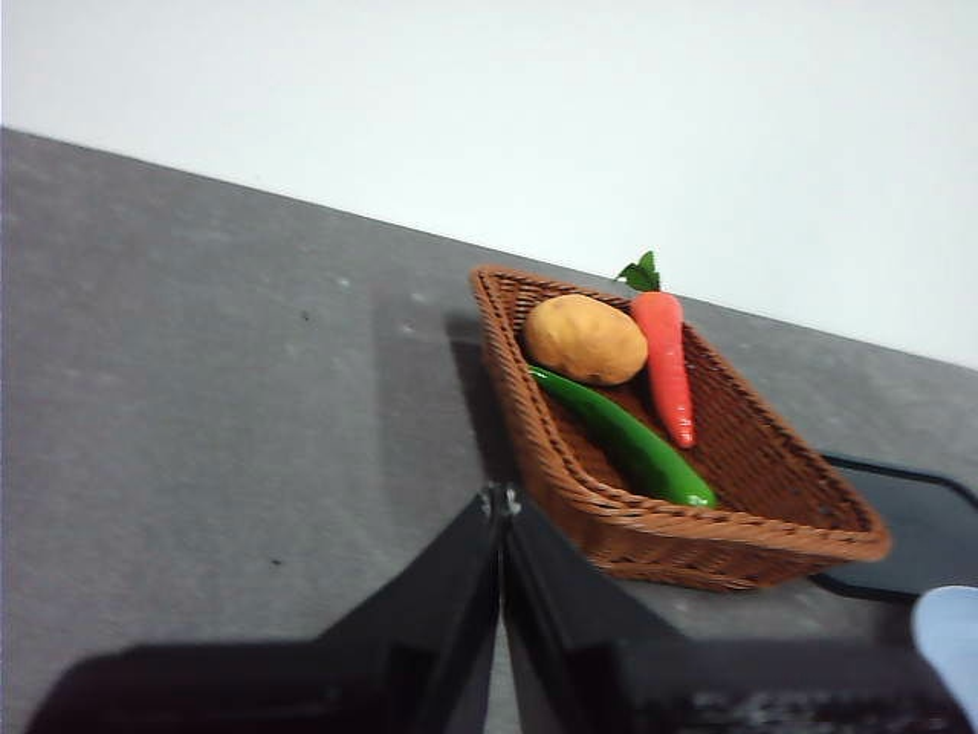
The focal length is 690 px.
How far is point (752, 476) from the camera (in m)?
0.43
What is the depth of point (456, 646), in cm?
8.5
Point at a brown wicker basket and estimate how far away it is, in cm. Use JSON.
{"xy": [795, 529], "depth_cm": 32.9}
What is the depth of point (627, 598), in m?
0.09
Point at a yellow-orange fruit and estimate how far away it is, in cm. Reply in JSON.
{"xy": [584, 338], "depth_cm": 49.0}
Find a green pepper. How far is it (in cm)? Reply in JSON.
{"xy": [624, 438], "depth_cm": 41.4}
